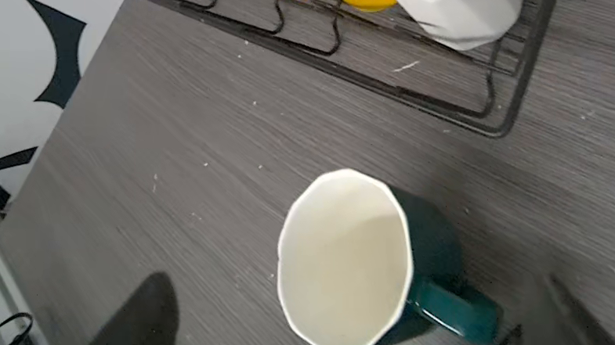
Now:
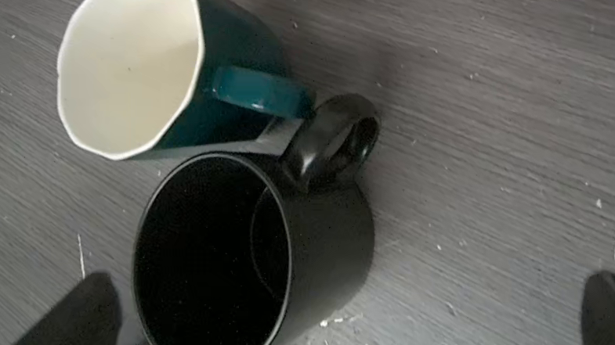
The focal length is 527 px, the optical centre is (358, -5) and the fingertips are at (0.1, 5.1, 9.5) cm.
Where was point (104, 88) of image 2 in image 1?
[321, 280]
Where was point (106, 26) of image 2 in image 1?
[325, 227]
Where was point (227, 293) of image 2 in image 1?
out of view
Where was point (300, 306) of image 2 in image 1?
out of view
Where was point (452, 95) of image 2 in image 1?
out of view
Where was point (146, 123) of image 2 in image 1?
[359, 329]
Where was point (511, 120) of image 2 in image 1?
out of view
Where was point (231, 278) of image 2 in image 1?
out of view
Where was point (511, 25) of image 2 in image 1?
out of view
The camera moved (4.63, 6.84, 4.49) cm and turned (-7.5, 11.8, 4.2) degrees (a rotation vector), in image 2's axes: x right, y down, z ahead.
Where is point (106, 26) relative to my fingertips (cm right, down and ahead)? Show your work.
Same point in image 1: (325, 227)
Lens distortion: small, but non-square pixels can throw off triangulation
Estimated depth ≈ 26.6 cm
Right of the camera ≈ -12.7 cm
Down from the camera ≈ 1.4 cm
From the fingertips = (right, down, depth) - fingertips = (-12.7, 1.4, 26.6) - (0.1, 5.1, 9.5) = (-12.8, -3.7, 17.1) cm
Between the fingers? no
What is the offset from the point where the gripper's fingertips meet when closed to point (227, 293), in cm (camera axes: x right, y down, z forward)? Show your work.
Same point in image 1: out of view, so can't triangulate
Estimated depth ≈ 26.7 cm
Right of the camera ≈ -6.6 cm
Down from the camera ≈ 14.1 cm
From the fingertips = (right, down, depth) - fingertips = (-6.6, 14.1, 26.7) - (0.1, 5.1, 9.5) = (-6.7, 9.0, 17.2) cm
Between the fingers? no
